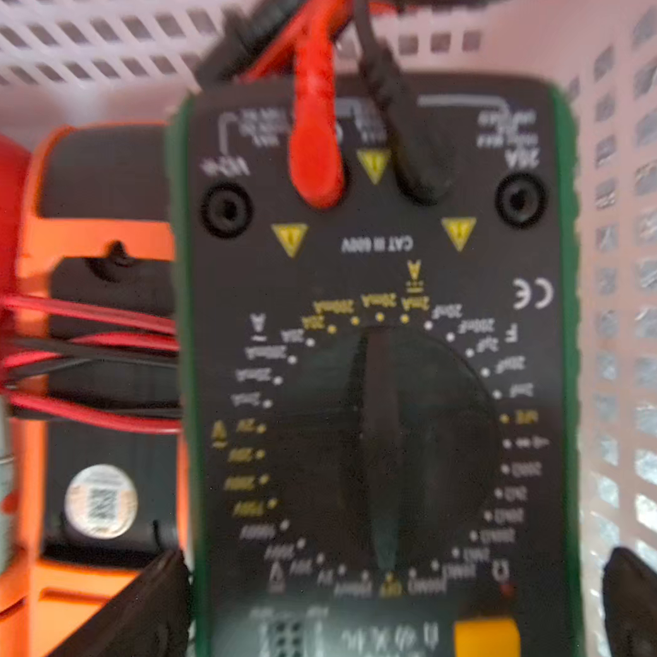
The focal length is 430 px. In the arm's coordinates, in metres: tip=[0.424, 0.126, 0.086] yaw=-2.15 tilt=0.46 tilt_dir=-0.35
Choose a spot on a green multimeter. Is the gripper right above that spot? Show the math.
Green multimeter: pixel (378, 322)
Going straight down, the gripper lands at: (392, 577)
Offset right in the picture ≈ -0.001 m
Offset up in the picture ≈ 0.053 m
Picture right, in the arm's axes = (cos(yaw), sin(yaw)) = (cos(-2.15), sin(-2.15)) = (-0.547, -0.837)
Picture up, in the arm's axes = (-sin(yaw), cos(yaw)) = (0.837, -0.547)
Move = offset right * picture right + offset up * picture up = -0.001 * (-0.547, -0.837) + 0.053 * (0.837, -0.547) = (0.045, -0.028) m
Target = tip + move = (0.424, 0.126) + (0.045, -0.028) = (0.469, 0.098) m
Distance to move = sqrt(0.045^2 + (-0.028)^2) = 0.053 m
Lined up (within 0.02 m)? 0.053 >= 0.02, so no
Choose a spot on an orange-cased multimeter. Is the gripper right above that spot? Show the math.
Orange-cased multimeter: pixel (100, 480)
Going straight down, the gripper lands at: (392, 577)
Offset right in the picture ≈ -0.083 m
Offset up in the picture ≈ 0.012 m
Picture right, in the arm's axes = (cos(yaw), sin(yaw)) = (cos(-2.15), sin(-2.15)) = (-0.547, -0.837)
Picture up, in the arm's axes = (-sin(yaw), cos(yaw)) = (0.837, -0.547)
Move = offset right * picture right + offset up * picture up = -0.083 * (-0.547, -0.837) + 0.012 * (0.837, -0.547) = (0.055, 0.063) m
Target = tip + move = (0.424, 0.126) + (0.055, 0.063) = (0.479, 0.189) m
Distance to move = sqrt(0.055^2 + 0.063^2) = 0.084 m
Lined up (within 0.02 m)? 0.084 >= 0.02, so no
